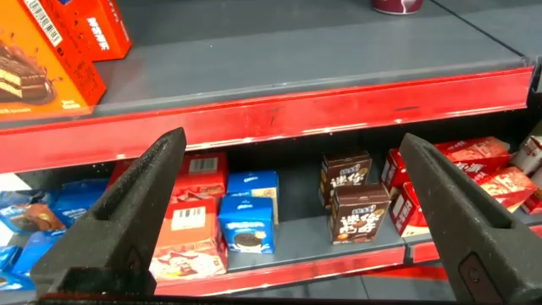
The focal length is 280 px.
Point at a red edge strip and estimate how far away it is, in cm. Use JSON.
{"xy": [112, 138], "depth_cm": 26.1}
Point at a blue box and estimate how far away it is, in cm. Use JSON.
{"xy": [246, 217], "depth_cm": 48.3}
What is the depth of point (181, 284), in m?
0.53
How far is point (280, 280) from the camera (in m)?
0.56
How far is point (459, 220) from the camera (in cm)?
8.5
